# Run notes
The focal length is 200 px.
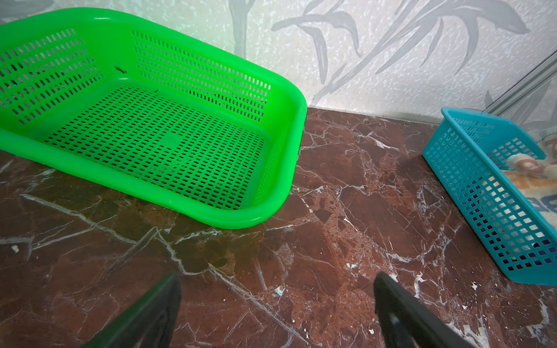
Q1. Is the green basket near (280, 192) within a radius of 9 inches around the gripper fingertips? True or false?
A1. True.

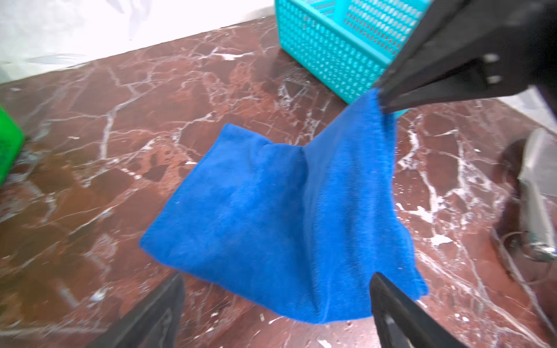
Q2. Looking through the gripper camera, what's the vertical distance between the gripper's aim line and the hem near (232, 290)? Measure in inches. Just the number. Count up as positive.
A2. -3.8

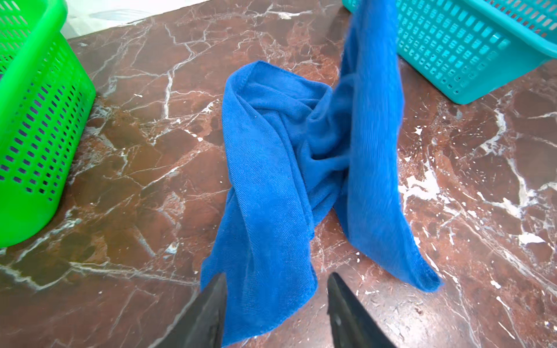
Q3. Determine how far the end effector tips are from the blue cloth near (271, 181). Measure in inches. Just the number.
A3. 3.9

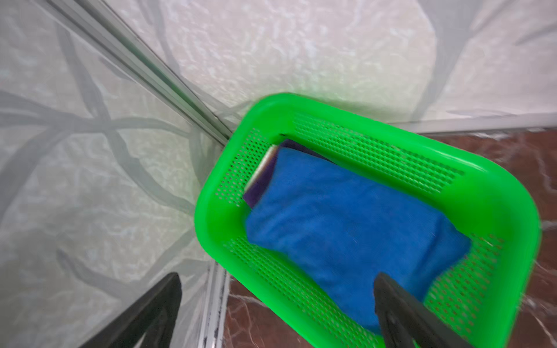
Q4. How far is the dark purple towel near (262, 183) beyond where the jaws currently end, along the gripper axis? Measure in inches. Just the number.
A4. 9.7

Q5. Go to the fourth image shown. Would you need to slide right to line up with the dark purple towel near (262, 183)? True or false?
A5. False.

